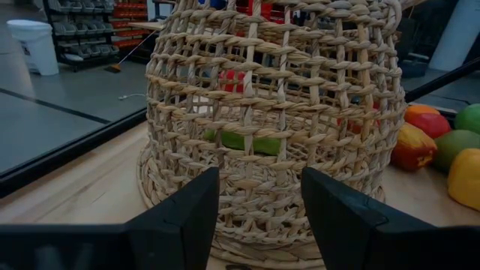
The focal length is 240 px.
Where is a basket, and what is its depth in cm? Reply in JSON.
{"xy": [316, 101], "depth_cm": 19.3}
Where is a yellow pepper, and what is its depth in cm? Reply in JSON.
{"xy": [463, 175], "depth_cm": 35.5}
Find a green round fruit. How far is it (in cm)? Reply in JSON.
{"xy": [467, 119], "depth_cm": 56.9}
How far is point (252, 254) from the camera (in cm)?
24.2
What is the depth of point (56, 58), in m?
3.546
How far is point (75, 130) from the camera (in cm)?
209.4
